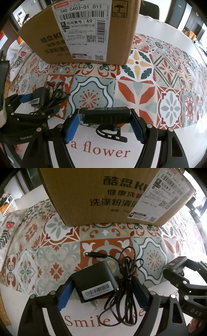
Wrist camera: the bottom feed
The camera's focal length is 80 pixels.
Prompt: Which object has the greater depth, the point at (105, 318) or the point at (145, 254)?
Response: point at (145, 254)

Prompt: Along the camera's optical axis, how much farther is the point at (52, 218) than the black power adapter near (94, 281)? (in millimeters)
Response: 55

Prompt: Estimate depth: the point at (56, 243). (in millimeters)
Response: 132

